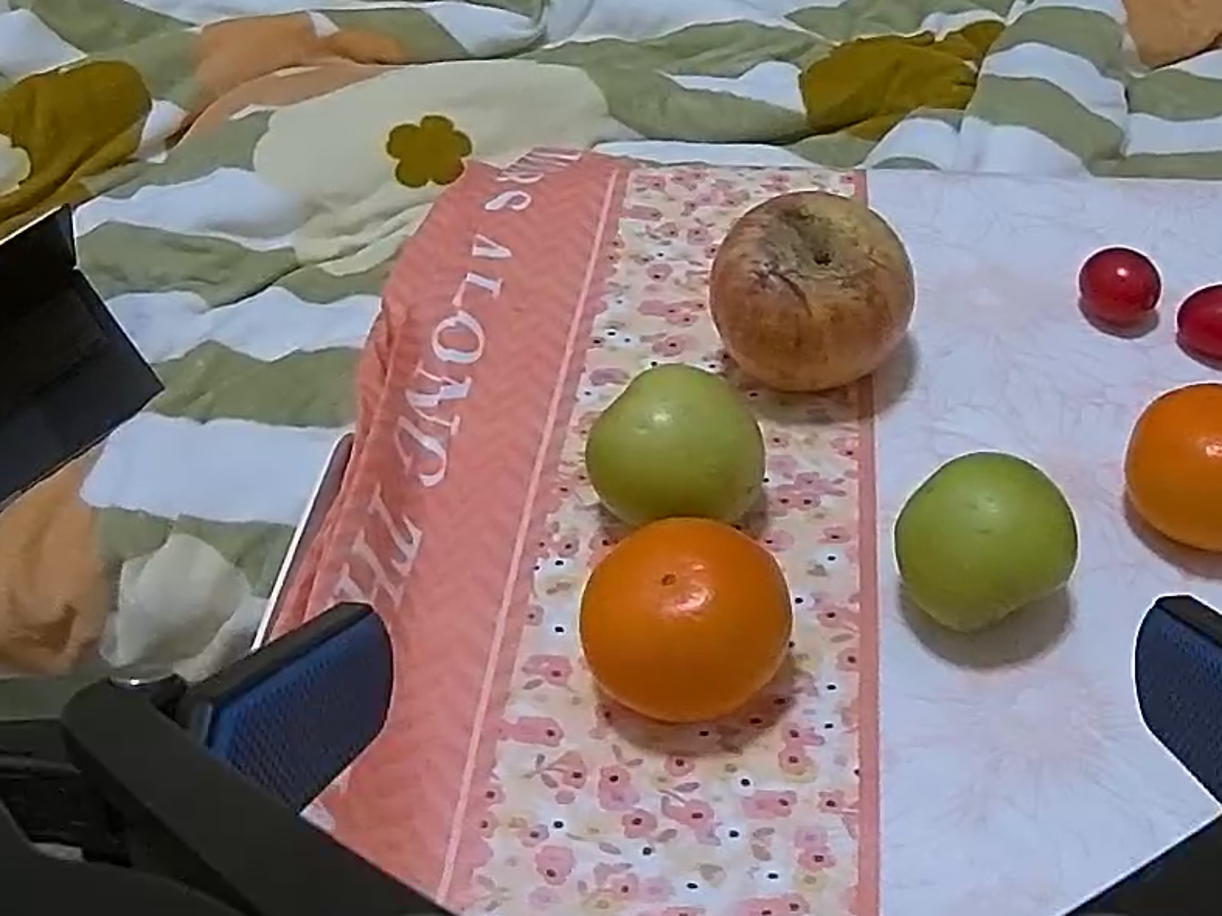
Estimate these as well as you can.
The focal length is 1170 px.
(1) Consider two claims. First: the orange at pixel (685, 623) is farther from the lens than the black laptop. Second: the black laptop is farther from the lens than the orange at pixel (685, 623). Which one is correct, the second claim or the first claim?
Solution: the second claim
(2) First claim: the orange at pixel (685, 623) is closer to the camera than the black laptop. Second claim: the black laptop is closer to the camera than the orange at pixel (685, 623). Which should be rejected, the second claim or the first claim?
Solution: the second claim
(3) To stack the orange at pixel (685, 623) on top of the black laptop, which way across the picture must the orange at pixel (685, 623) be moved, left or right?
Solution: left
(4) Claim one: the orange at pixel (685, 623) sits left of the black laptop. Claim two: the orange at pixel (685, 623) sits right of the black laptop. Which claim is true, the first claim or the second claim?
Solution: the second claim
